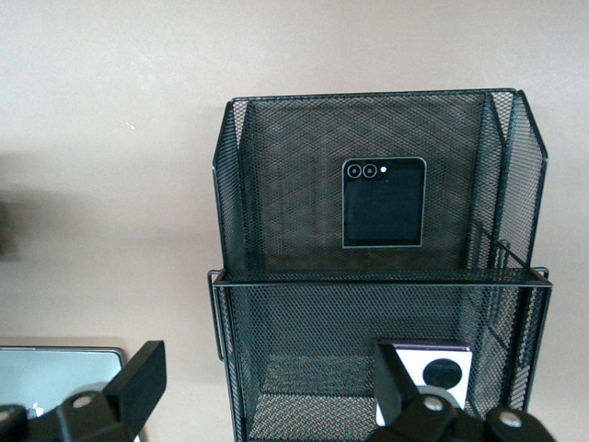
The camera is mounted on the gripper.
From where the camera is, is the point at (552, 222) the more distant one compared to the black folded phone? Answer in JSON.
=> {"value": true}
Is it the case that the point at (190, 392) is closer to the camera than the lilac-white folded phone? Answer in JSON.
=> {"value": false}
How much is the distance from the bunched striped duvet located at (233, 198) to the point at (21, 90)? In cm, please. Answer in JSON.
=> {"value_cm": null}
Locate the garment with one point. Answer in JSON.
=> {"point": null}
